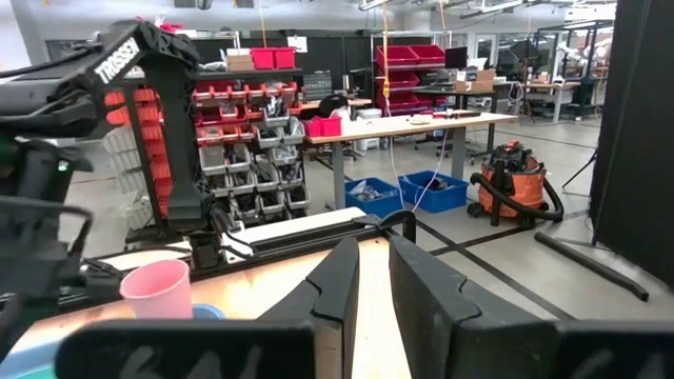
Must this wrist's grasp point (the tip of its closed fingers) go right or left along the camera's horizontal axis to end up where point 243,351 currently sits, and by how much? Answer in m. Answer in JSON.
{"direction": "left", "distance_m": 0.020}

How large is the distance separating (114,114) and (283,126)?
119.5 cm

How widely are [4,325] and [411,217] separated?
65.8 cm

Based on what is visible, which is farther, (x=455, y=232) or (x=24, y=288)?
(x=455, y=232)

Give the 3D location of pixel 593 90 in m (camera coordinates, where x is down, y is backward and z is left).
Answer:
(-1.591, -5.385, -4.093)

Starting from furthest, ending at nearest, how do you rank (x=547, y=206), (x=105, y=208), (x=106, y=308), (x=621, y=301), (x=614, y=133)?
(x=105, y=208) → (x=547, y=206) → (x=614, y=133) → (x=621, y=301) → (x=106, y=308)

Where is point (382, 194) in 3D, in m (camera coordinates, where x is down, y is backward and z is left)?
(0.045, -2.843, -0.367)

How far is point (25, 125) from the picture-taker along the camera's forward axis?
28.7cm

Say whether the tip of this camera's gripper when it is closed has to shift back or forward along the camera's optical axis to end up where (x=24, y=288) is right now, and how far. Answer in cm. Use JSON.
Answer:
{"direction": "forward", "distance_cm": 17.8}

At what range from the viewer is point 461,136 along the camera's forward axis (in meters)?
3.053

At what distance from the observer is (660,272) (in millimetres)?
1772

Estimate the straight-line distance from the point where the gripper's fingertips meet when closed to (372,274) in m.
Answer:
0.509

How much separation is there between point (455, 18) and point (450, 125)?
3424 millimetres

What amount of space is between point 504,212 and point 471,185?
1.944 ft

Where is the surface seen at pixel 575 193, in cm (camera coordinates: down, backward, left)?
(3.9, -305.2, -215.3)

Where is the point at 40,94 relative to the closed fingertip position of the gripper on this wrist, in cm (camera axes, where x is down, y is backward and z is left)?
(-10.3, -19.0, 27.8)

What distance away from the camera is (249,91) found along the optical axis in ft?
7.099

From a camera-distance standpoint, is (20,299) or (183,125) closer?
(20,299)

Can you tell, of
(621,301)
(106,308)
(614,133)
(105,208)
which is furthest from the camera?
(105,208)

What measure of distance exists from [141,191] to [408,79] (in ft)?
12.758

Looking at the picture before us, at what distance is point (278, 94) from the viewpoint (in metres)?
2.228

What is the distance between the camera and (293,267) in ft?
2.109

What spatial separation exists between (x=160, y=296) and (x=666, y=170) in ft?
7.544

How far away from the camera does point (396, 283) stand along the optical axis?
0.093m

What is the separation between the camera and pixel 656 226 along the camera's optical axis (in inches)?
70.13

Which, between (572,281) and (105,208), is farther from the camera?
(105,208)

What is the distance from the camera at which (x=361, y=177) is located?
11.946 ft
